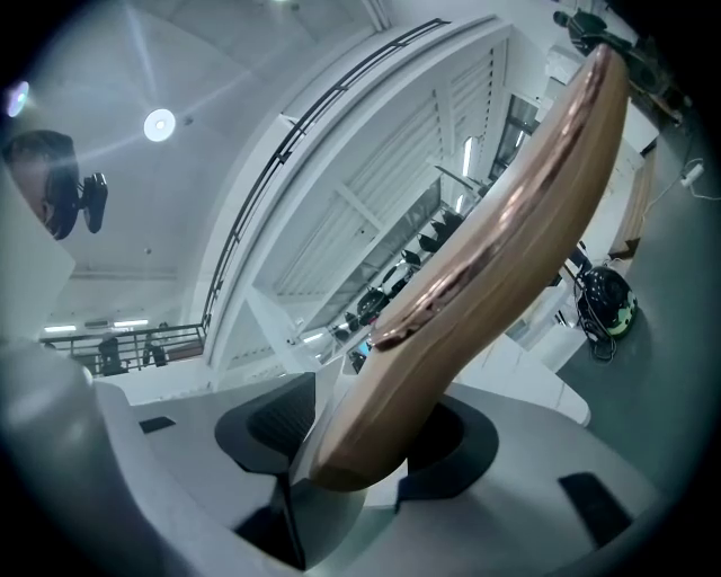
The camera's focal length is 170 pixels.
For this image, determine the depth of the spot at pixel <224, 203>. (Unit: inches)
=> 105.2in
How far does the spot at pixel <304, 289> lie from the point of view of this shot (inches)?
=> 124.8in
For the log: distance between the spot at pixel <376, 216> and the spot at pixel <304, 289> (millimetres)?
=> 1885mm
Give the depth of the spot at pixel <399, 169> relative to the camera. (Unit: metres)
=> 2.305m
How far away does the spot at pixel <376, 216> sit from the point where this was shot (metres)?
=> 2.873m
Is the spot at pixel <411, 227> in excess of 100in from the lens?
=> no
